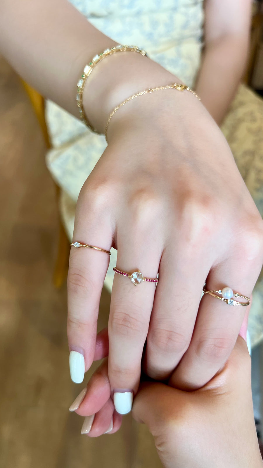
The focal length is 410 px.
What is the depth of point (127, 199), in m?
0.158
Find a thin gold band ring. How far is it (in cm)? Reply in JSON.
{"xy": [88, 247], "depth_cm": 16.7}
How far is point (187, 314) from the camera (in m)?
0.164
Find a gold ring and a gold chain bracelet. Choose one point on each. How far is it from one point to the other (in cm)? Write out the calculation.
Gold ring: pixel (227, 296), depth ~ 16.1 cm
Gold chain bracelet: pixel (146, 92), depth ~ 17.8 cm
Difference across the image ~ 9.3 cm
Depth difference = 17.8 - 16.1 = 1.7 cm
Distance = sqrt(difference across the image**2 + depth difference**2) = sqrt(9.3**2 + 1.7**2) = 9.5 cm
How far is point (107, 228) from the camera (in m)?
0.164
